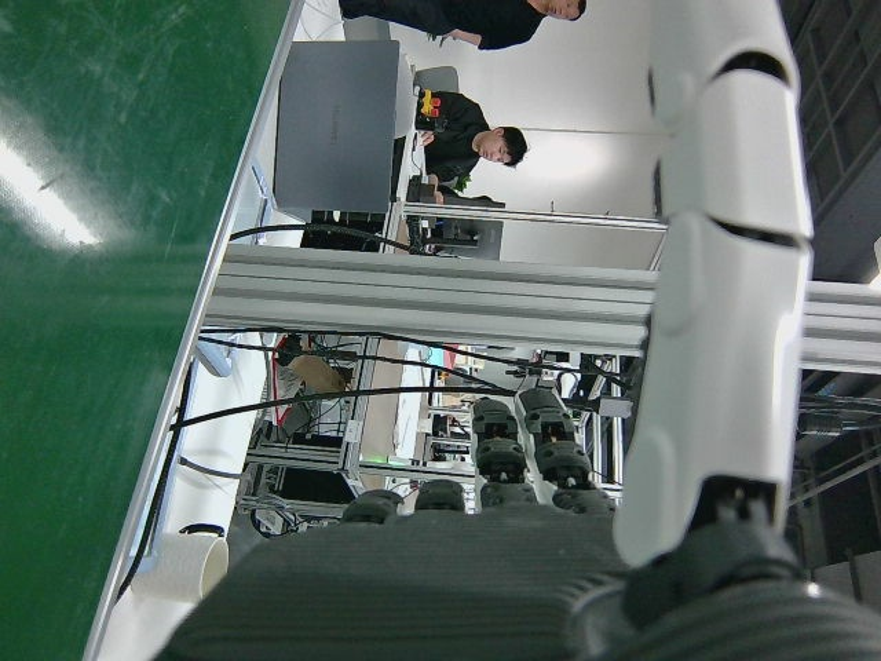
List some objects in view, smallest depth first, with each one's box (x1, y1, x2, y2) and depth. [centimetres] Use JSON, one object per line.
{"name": "white paper roll", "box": [132, 533, 229, 603], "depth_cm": 81.3}
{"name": "gray laptop", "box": [274, 41, 399, 213], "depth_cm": 118.6}

